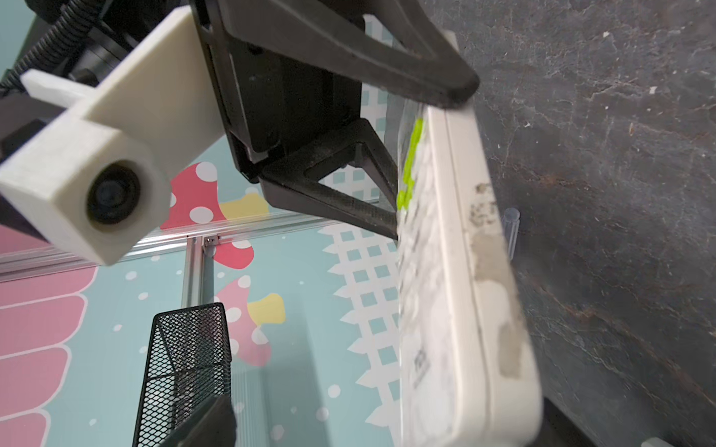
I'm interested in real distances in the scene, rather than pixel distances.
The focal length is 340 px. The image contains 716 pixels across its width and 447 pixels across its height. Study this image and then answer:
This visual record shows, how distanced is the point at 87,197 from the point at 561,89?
1.034 feet

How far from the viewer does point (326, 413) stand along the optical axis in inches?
21.95

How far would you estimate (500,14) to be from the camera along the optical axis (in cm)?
33.0

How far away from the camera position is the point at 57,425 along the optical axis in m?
0.556

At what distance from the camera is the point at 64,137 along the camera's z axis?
9.8 cm

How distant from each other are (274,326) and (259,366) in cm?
7.5

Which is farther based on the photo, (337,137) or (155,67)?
(337,137)

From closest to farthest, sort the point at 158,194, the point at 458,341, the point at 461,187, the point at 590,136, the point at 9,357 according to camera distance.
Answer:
the point at 458,341 → the point at 461,187 → the point at 158,194 → the point at 590,136 → the point at 9,357

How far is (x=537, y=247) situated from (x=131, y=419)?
641 mm

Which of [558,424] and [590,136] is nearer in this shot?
[558,424]

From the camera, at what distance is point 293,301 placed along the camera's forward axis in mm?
707

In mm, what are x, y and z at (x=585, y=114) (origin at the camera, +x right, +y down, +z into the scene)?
(178, -80, 255)

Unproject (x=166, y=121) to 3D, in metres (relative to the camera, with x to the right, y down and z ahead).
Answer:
(-0.072, -0.036, 0.133)

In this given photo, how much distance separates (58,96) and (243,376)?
576mm

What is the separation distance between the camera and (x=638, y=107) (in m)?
0.216

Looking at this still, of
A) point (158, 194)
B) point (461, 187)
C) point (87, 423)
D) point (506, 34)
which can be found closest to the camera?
point (461, 187)

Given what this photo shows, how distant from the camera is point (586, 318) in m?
0.282

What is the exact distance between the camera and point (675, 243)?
0.206 m

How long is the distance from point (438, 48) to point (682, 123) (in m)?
0.190

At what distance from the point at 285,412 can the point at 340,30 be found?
1.911 feet

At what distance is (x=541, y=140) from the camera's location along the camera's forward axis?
0.302 m

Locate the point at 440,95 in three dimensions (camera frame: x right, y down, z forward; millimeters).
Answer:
(24, -34, 97)

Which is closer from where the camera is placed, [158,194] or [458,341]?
[458,341]
